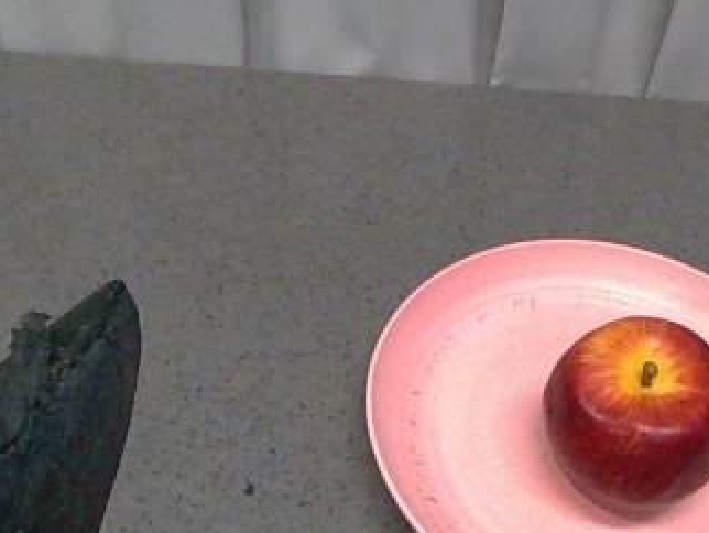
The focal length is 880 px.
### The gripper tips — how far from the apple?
11.1 inches

